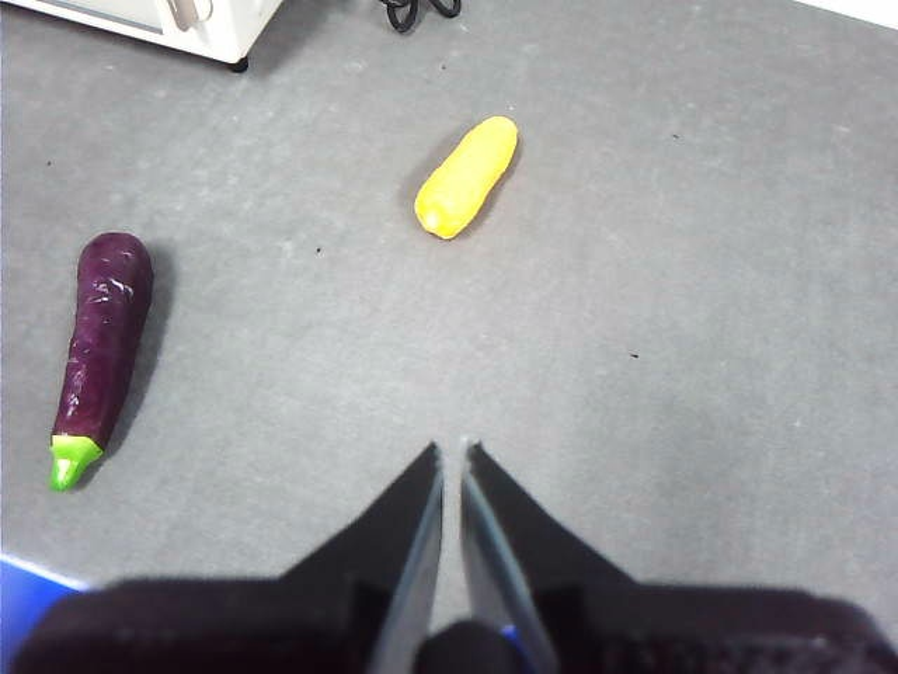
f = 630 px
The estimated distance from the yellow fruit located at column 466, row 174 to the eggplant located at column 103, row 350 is 10.7 inches.
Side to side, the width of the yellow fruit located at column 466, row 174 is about 1.7 inches.
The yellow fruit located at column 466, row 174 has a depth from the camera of 18.8 inches.
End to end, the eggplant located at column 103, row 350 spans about 6.0 inches.
